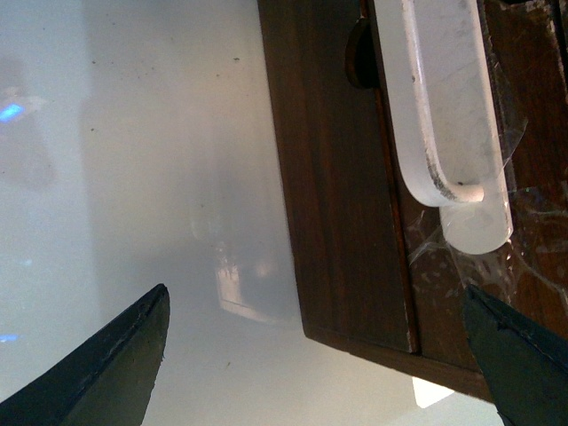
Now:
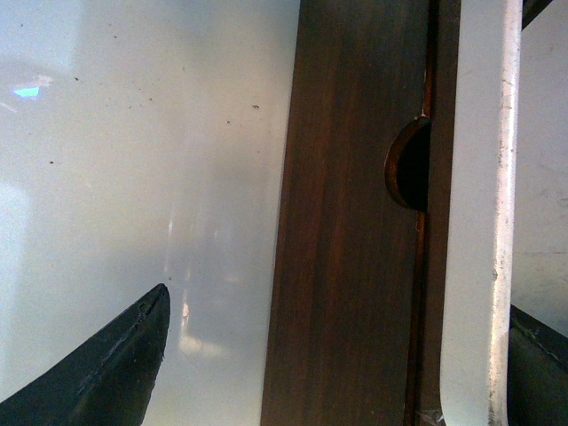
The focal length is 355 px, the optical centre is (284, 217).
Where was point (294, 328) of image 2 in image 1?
[310, 224]
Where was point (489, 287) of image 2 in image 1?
[412, 88]
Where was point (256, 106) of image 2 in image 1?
[237, 59]
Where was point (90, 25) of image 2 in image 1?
[92, 18]
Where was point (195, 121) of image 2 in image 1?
[191, 79]
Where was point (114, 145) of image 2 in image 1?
[134, 109]
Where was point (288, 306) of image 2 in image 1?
[301, 210]
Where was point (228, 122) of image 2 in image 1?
[217, 76]
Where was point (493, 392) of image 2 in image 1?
[426, 148]
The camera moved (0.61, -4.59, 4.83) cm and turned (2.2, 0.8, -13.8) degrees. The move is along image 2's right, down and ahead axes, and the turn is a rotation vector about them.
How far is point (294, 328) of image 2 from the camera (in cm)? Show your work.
Same point in image 1: (310, 224)
Lens distortion: small
Corrected for the turn = (310, 224) rotated by (-2.2, -0.8, 13.8) degrees = (301, 243)
Parallax in y = 243 − 328 = -85 px
Pixels from centre = 243 − 217 = 26 px
Depth = (focal length × move down − pixels from centre × move ahead) ÷ parallax = (355 × (-4.59) − 26 × 4.83) ÷ (-85) = (-1629.45 − 125.58) ÷ (-85) = -1755.03 ÷ (-85) = 20.6 cm
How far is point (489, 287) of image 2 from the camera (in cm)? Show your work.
Same point in image 1: (412, 88)
Lens distortion: small
Corrected for the turn = (412, 88) rotated by (-2.2, -0.8, 13.8) degrees = (430, 137)
Parallax in y = 137 − 287 = -150 px
Pixels from centre = 137 − 217 = -80 px
Depth = (focal length × move down − pixels from centre × move ahead) ÷ parallax = (355 × (-4.59) − (-80) × 4.83) ÷ (-150) = (-1629.45 − (-386.4)) ÷ (-150) = -1243.05 ÷ (-150) = 8.3 cm
